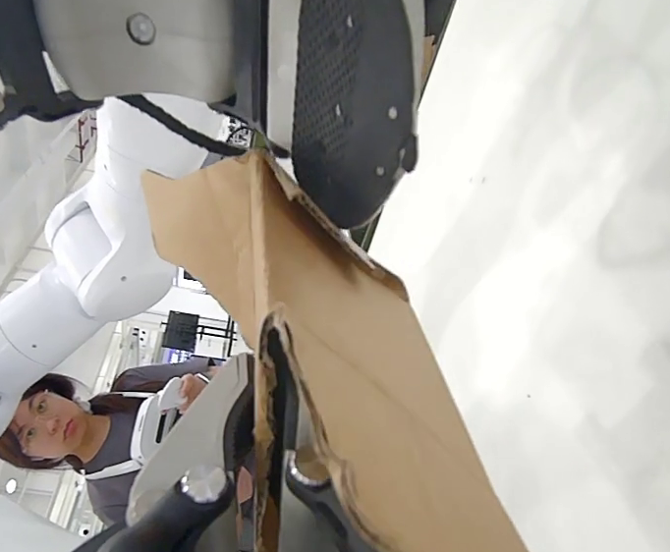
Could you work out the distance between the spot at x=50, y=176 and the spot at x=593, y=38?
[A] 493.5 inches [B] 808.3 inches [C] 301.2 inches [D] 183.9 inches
[C]
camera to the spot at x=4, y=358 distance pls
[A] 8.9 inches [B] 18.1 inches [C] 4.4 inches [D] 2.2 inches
[B]
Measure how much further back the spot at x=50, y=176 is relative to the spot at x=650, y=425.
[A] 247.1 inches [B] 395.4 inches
[A]
